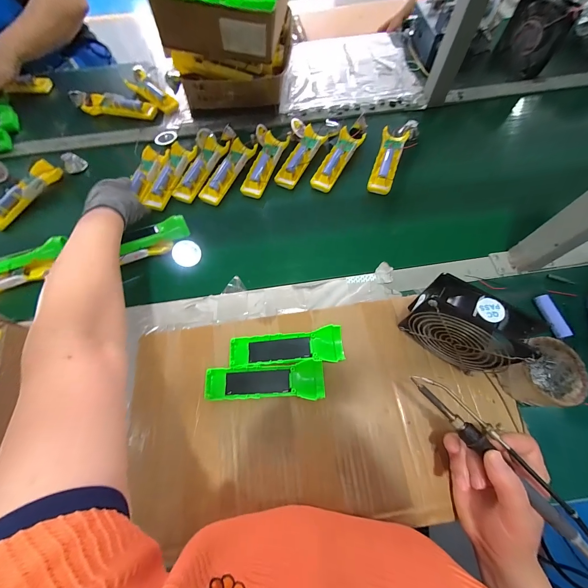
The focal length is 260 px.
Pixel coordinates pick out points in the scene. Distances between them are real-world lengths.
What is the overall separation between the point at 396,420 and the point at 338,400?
0.079 metres

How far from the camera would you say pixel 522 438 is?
0.279 meters

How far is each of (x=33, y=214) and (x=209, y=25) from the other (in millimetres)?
515

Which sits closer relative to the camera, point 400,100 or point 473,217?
point 400,100

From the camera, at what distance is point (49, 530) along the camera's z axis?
0.151 m

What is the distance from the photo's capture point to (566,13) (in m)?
0.553

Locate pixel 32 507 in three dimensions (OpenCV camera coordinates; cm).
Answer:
(-16.1, 13.1, 16.1)

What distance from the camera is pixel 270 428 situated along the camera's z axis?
13.85 inches

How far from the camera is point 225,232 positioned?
0.499m

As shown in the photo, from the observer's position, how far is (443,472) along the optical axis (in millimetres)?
327

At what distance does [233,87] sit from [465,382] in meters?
0.703

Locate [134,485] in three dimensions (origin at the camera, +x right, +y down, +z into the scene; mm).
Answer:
(-203, 244, 334)

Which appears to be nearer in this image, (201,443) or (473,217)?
(201,443)

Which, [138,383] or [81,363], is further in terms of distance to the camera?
[138,383]

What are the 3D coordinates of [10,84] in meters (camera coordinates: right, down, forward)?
(-0.670, -0.495, 0.619)

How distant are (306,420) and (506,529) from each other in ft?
0.721

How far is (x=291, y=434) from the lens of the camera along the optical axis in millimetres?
351

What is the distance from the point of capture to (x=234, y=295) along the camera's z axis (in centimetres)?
44.2

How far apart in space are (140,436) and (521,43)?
1126mm

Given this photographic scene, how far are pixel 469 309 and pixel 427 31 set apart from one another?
0.762 meters

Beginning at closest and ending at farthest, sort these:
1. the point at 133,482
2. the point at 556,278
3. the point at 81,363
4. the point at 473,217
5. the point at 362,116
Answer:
the point at 81,363 < the point at 133,482 < the point at 556,278 < the point at 362,116 < the point at 473,217

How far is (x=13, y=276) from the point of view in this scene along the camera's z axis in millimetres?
446

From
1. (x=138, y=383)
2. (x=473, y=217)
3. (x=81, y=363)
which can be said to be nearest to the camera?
(x=81, y=363)
